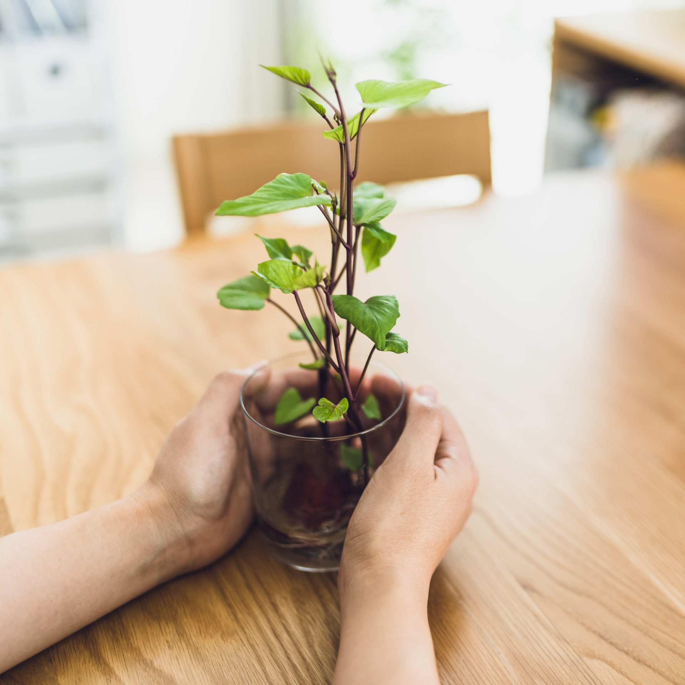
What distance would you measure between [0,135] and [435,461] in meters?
2.28

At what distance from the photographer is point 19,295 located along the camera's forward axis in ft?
3.10

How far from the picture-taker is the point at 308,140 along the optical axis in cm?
115

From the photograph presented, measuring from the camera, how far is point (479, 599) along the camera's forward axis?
525 mm

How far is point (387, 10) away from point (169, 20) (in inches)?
35.8

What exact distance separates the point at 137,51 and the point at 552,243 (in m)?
2.46

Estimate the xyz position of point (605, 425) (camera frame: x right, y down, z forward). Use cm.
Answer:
(26, 8, 70)

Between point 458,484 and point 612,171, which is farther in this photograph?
point 612,171

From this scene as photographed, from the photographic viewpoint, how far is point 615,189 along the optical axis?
119cm

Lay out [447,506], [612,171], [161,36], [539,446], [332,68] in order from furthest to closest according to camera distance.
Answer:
[161,36], [612,171], [539,446], [447,506], [332,68]

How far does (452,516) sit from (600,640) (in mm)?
131

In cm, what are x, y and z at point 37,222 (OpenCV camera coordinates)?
(-112, -44, 254)

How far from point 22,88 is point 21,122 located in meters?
0.11

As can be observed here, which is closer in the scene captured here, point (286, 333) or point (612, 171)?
point (286, 333)

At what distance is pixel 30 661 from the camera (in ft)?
1.60

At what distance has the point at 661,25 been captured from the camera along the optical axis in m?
1.86

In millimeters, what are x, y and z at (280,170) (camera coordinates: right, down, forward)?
(-103, -286, 1153)

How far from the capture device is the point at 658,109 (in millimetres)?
1704

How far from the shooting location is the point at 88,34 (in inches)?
91.6

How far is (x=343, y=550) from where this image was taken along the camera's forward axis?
1.63 ft

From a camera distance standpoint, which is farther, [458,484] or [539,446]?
[539,446]

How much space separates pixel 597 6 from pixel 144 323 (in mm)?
2754

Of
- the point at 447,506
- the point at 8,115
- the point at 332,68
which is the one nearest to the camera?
the point at 332,68
